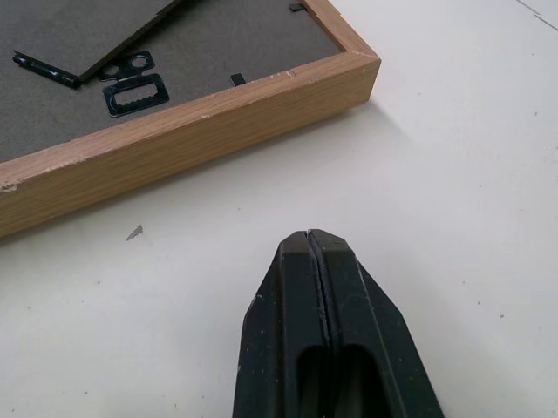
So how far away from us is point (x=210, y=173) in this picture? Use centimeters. Roughly 13 centimeters.
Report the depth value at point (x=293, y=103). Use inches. It's 5 inches away.
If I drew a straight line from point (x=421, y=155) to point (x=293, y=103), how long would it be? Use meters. They're about 0.05 meters apart.
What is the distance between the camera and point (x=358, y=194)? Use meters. 0.13 meters or so.
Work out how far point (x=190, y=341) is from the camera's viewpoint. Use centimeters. About 10 centimeters.
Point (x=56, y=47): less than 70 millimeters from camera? No
